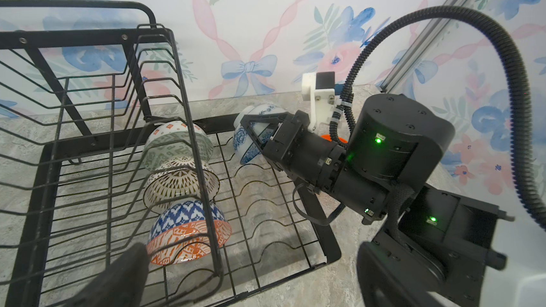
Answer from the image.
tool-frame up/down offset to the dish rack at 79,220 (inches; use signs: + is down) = 7.5
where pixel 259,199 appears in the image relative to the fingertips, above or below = above
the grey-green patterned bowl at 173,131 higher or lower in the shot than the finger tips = higher
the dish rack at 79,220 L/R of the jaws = left
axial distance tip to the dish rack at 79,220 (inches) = 7.6
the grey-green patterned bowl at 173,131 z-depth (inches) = 13.1
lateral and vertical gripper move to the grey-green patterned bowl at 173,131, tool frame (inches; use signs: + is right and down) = (-4.7, 2.4)
